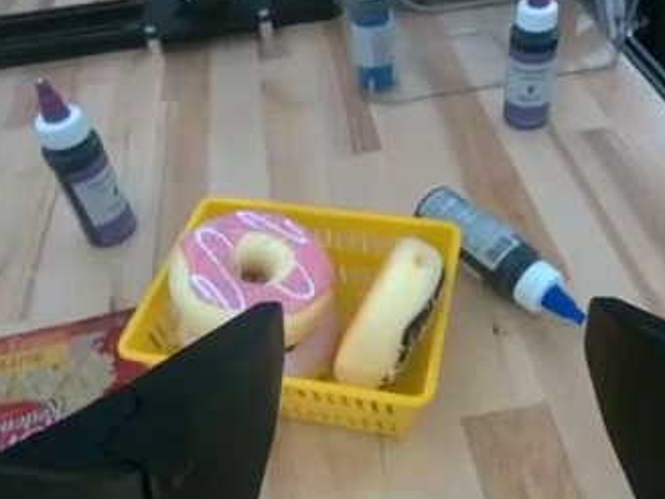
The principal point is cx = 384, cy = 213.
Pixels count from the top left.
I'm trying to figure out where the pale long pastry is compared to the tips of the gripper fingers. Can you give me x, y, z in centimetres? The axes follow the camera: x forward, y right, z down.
18.8, -0.5, 2.6
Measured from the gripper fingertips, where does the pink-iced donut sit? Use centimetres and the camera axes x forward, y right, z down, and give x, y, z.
23.7, -7.8, 1.6
